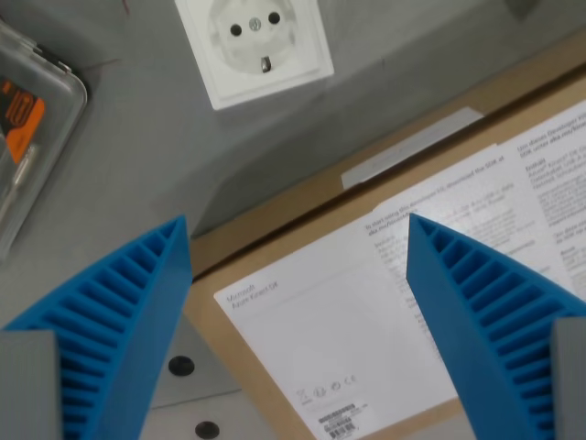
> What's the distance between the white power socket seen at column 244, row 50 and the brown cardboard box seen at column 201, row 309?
About 0.13 metres apart.
